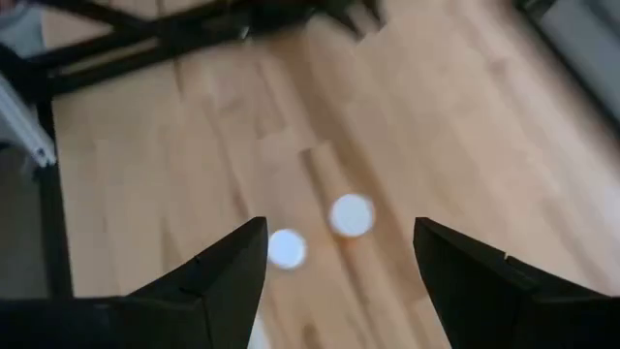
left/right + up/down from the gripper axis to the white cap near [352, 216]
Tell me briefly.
Move 2.9cm to the right and 10.4cm down.
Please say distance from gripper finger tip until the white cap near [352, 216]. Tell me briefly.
23.1cm in a straight line.
